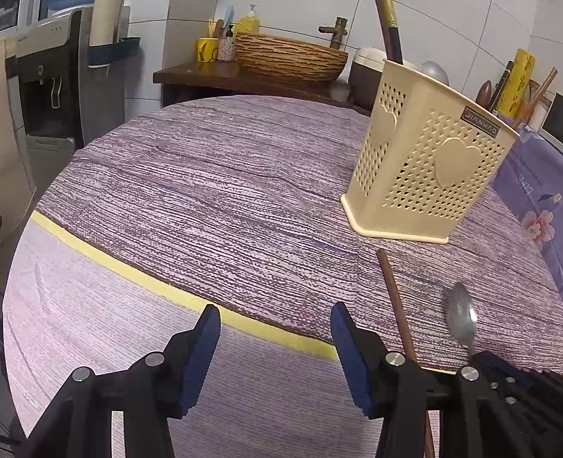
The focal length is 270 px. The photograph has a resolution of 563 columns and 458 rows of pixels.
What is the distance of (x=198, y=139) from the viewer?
0.321m

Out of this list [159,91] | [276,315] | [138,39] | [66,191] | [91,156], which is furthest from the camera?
[159,91]

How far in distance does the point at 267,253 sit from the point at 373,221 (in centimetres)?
10.5

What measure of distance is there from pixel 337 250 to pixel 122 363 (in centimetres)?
18.2

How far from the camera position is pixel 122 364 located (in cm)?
11.6

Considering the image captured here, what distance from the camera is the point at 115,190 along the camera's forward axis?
217 millimetres

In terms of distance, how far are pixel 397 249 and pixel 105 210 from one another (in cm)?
27.3

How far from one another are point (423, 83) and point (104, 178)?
0.295 m

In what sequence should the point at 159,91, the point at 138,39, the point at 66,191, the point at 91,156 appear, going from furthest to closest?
1. the point at 159,91
2. the point at 138,39
3. the point at 91,156
4. the point at 66,191

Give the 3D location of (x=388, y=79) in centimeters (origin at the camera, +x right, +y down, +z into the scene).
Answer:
(8.8, -12.4, 17.9)

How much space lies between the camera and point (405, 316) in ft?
0.579

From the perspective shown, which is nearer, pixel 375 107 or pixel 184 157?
pixel 375 107

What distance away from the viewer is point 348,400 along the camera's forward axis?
0.129 m

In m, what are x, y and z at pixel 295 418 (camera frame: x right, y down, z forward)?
(0.008, 0.102, 0.117)

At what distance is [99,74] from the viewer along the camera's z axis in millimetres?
535

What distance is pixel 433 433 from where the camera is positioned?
11.2 cm

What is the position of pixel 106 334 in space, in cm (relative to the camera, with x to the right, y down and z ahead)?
(-10.6, 6.3, 12.5)

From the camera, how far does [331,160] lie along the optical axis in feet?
1.137

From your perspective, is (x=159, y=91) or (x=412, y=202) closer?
(x=412, y=202)

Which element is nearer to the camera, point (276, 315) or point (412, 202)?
point (276, 315)

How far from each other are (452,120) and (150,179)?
278 mm

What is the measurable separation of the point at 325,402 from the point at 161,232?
0.168 metres

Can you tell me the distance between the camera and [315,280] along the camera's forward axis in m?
0.193
